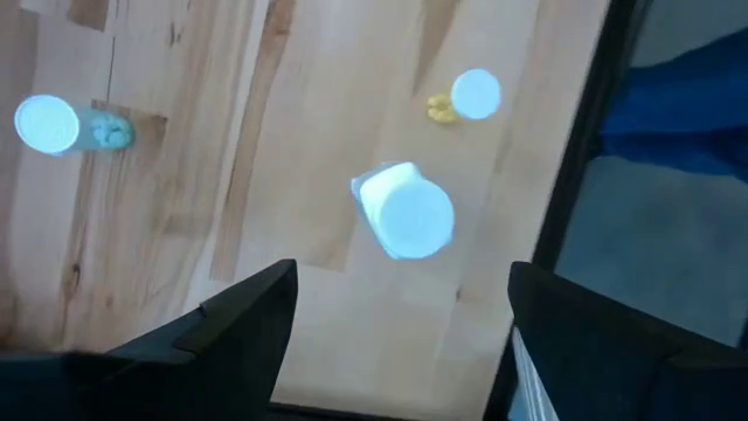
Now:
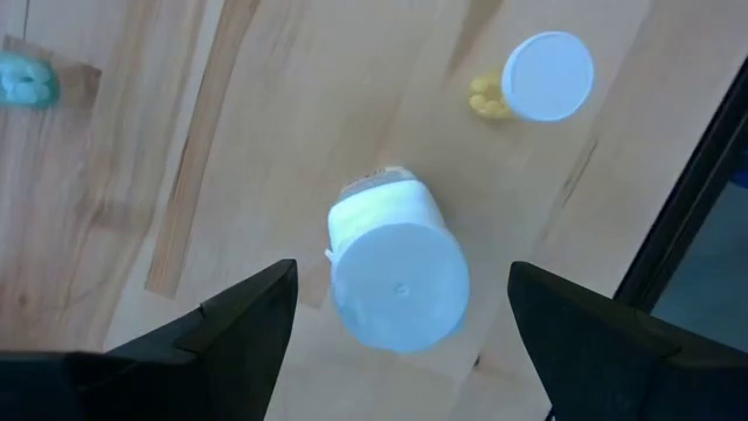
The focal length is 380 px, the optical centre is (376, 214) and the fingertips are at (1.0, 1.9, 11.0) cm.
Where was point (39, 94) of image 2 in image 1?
[124, 139]
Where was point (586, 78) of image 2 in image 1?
[496, 98]
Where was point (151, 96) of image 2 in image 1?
[205, 132]
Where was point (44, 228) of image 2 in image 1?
[126, 241]
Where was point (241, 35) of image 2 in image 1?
[270, 83]
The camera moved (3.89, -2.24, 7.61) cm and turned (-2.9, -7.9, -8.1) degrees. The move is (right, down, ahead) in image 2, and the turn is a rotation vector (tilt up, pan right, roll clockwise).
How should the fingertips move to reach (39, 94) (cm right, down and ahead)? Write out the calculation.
Same point in image 1: (124, 139)
Lens distortion: small
Corrected for the turn = (124, 139) rotated by (2.9, 7.9, 8.1) degrees = (204, 96)
Parallax in x = 204 - 39 = 165 px
Pixels from centre = 204 - 376 = -172 px
Depth = (focal length × move right - pixels from centre × move ahead) / parallax = (380 × 3.89 - (-172) × 7.61) / 165 = (1478.2 - (-1308.92)) / 165 = 2787.12 / 165 = 16.9 cm
Right of the camera ≈ -15.2 cm
Down from the camera ≈ -5.4 cm
From the fingertips = (right, down, depth) - fingertips = (-15.2, -5.4, 16.9) - (1.0, 1.9, 11.0) = (-16.2, -7.3, 5.9) cm
Is that point where the fingertips would close? no
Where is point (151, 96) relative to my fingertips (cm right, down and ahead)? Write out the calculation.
Same point in image 1: (205, 132)
Lens distortion: small
Corrected for the turn = (205, 132) rotated by (2.9, 7.9, 8.1) degrees = (277, 97)
Parallax in x = 277 - 151 = 126 px
Pixels from centre = 277 - 376 = -99 px
Depth = (focal length × move right - pixels from centre × move ahead) / parallax = (380 × 3.89 - (-99) × 7.61) / 126 = (1478.2 - (-753.39)) / 126 = 2231.59 / 126 = 17.7 cm
Right of the camera ≈ -10.6 cm
Down from the camera ≈ -5.6 cm
From the fingertips = (right, down, depth) - fingertips = (-10.6, -5.6, 17.7) - (1.0, 1.9, 11.0) = (-11.6, -7.5, 6.7) cm
Is that point where the fingertips would close? no
